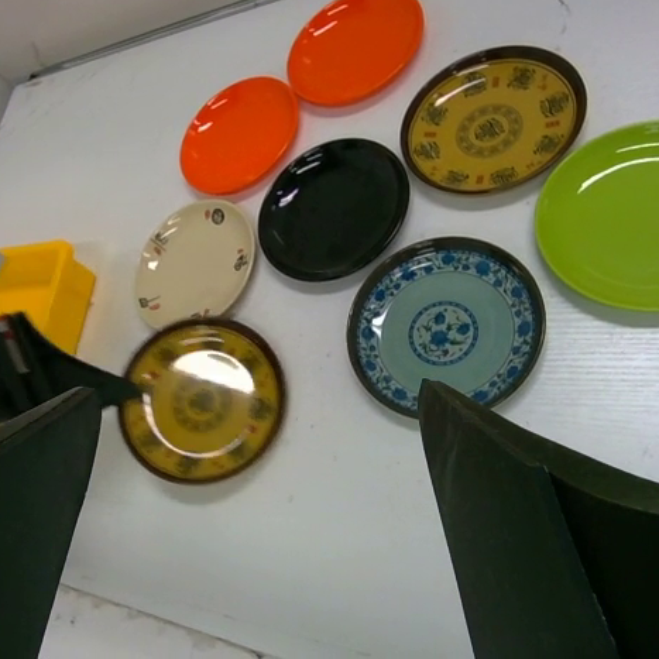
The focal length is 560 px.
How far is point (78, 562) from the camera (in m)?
0.528
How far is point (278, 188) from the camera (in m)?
0.556
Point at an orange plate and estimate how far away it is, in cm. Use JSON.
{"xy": [242, 130], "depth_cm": 62.4}
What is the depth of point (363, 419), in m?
0.447
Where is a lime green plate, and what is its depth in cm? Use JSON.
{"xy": [631, 213], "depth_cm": 40.2}
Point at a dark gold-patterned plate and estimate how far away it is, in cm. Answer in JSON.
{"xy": [208, 412], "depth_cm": 50.1}
